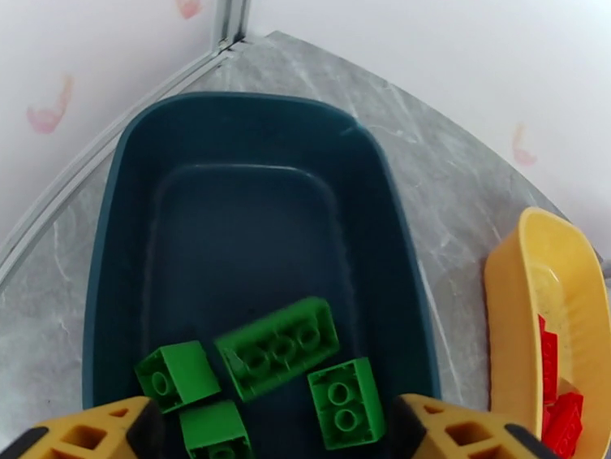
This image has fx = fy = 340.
- Horizontal and vertical move so the jaws point at the teal tub seen at (x=125, y=236)?
- 87 millimeters to the left, then 8 millimeters up.
- In the direction the fingers point, how far is the teal tub seen at (x=125, y=236) ahead of the jaws?
- 103 millimeters.
